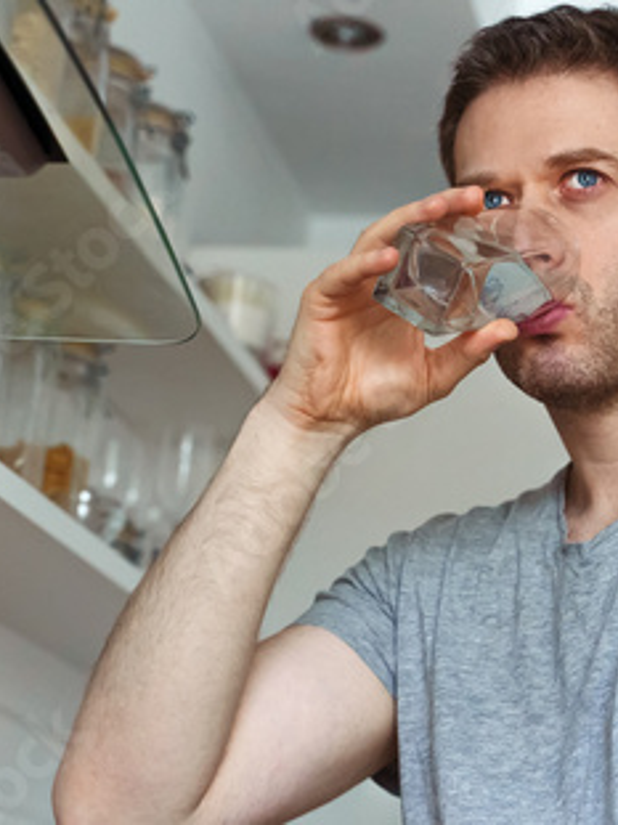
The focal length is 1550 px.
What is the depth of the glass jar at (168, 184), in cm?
191.7
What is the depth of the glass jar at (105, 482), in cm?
186.4
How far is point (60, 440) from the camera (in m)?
1.738
